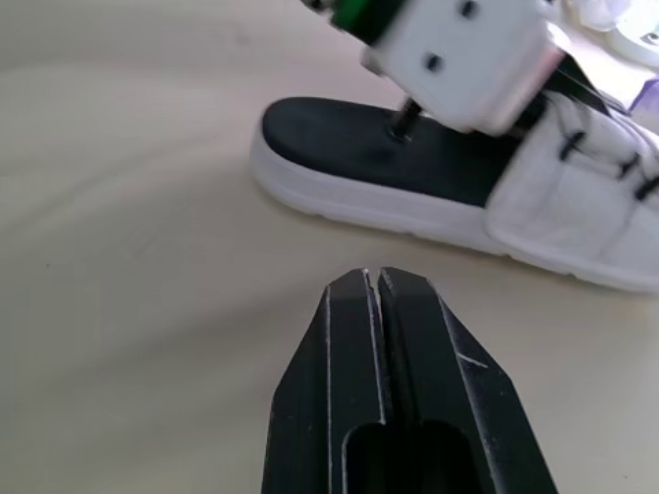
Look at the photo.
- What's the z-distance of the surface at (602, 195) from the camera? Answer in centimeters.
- 21.2 centimeters
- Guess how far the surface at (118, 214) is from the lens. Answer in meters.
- 0.219 meters
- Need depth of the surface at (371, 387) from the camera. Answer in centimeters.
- 6.5 centimeters
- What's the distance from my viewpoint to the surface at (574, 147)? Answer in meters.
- 0.200 meters
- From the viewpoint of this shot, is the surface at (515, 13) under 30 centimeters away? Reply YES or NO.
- YES
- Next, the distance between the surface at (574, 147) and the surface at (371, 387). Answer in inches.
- 6.7 inches
